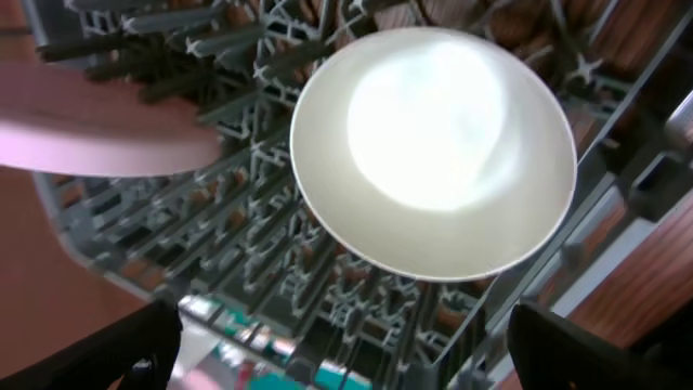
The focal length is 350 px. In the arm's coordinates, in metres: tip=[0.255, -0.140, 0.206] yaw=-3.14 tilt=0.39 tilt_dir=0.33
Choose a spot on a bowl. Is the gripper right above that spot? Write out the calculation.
Bowl: pixel (434, 152)
Spot straight below the gripper: (425, 150)
Offset right in the picture: about 0.005 m
Offset up in the picture: about 0.000 m
Picture right, in the arm's axes = (cos(yaw), sin(yaw)) = (cos(-3.14), sin(-3.14)) = (-1.000, -0.002)
Picture up, in the arm's axes = (-sin(yaw), cos(yaw)) = (0.002, -1.000)
Move = offset right * picture right + offset up * picture up = 0.005 * (-1.000, -0.002) + 0.000 * (0.002, -1.000) = (-0.005, 0.000) m
Goal = tip + move = (0.255, -0.140) + (-0.005, 0.000) = (0.250, -0.140) m
Distance to move = sqrt((-0.005)^2 + 0.000^2) = 0.005 m
Lined up (within 0.02 m)? 0.005 < 0.02, so yes
